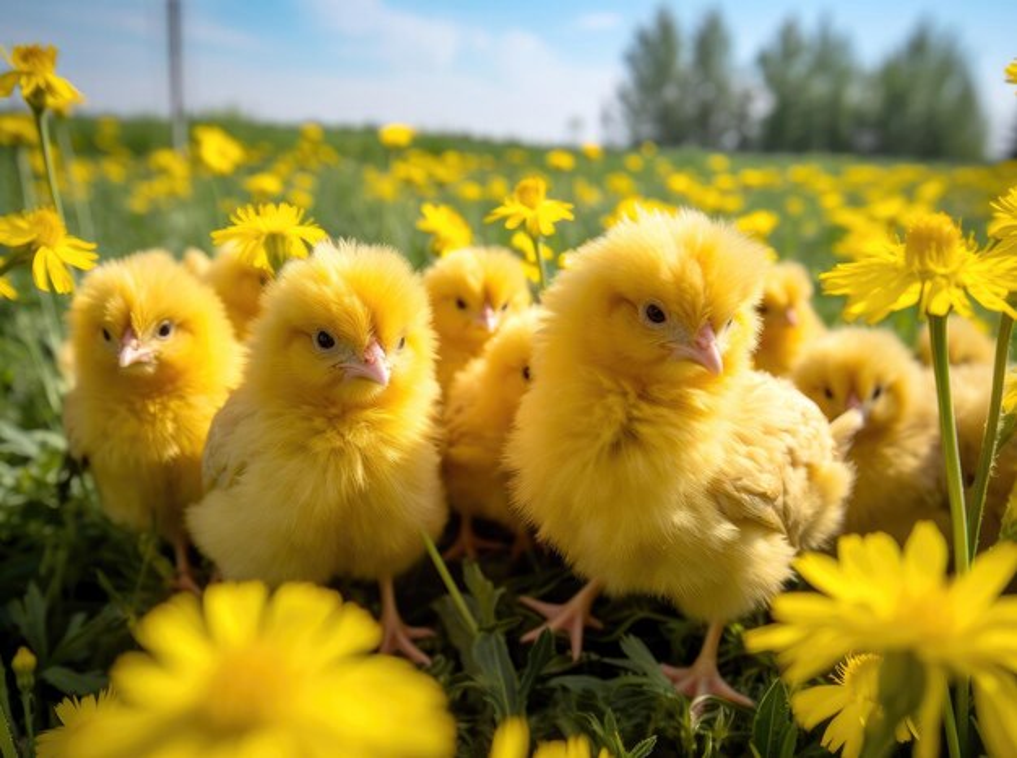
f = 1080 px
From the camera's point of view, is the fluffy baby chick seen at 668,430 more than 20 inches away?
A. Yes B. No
B
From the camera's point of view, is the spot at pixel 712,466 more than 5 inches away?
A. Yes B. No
A
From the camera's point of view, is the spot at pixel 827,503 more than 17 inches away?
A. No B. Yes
A
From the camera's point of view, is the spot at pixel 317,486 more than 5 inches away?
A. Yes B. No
A
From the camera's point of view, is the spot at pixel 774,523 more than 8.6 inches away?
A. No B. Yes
B
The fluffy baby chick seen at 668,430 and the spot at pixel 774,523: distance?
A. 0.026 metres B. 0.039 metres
B
